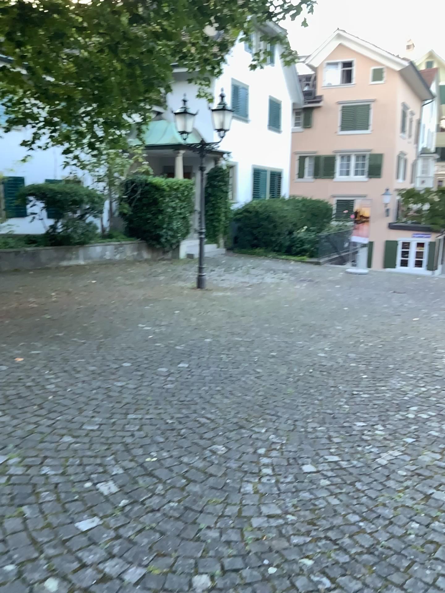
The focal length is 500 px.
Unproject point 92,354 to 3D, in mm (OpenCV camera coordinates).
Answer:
(-1263, 632, 4863)

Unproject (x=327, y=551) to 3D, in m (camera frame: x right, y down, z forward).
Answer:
(0.44, 1.10, 2.09)

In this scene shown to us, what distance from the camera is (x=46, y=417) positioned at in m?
3.33

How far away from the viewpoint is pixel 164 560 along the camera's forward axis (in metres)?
2.00

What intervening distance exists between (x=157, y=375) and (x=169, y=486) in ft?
6.27

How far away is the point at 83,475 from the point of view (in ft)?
8.54

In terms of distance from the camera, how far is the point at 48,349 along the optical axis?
4891 mm

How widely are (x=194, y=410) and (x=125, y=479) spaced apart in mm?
1123

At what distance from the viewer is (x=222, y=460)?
9.41 feet

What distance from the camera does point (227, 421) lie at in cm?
347

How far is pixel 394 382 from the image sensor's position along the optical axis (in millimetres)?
4566

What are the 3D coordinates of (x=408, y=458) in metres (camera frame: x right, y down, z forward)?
(1.13, 1.02, 3.01)

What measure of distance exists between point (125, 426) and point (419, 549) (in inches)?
73.9

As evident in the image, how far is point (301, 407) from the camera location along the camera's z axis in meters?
3.84

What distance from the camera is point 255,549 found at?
6.86 ft

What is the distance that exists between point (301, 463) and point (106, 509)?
115 centimetres

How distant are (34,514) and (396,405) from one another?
282 cm
